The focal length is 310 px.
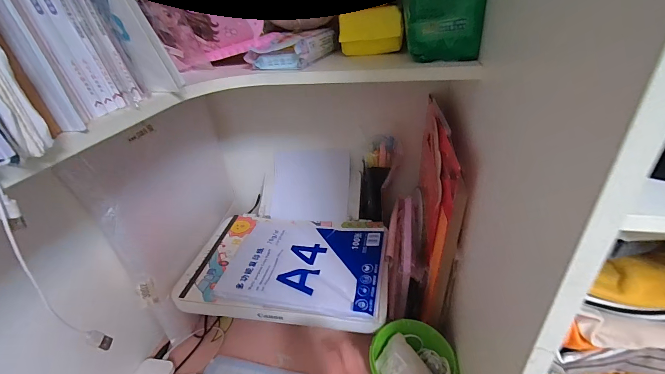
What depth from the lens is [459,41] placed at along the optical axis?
42.6 centimetres

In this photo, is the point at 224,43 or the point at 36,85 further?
the point at 224,43

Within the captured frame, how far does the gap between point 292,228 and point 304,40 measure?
1.336 feet

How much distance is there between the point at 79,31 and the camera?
30.9 cm

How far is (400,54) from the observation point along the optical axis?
1.723 ft

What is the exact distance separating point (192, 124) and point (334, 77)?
1.405 feet

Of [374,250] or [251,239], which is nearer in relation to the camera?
[374,250]

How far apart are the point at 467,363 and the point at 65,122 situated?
595mm

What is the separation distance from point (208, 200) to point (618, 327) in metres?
0.820

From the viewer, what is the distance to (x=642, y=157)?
0.486 feet

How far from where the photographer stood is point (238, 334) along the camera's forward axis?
68.9cm

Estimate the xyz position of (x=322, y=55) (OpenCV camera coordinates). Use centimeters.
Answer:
(-1.7, -22.3, 53.4)

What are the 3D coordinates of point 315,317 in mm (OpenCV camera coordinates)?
(-30, 228, 550)

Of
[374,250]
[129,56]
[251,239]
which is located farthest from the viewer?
[251,239]

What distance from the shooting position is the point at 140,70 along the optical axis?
37.9 cm

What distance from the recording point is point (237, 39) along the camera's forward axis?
1.678 ft

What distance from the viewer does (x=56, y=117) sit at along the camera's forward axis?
11.38 inches

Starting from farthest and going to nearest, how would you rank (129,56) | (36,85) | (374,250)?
1. (374,250)
2. (129,56)
3. (36,85)

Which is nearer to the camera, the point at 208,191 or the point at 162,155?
the point at 162,155

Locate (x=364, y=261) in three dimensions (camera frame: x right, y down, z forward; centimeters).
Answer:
(6.3, 14.7, 61.9)

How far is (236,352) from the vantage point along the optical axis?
2.178ft

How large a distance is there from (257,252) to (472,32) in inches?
21.41

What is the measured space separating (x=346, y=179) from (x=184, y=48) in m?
0.487
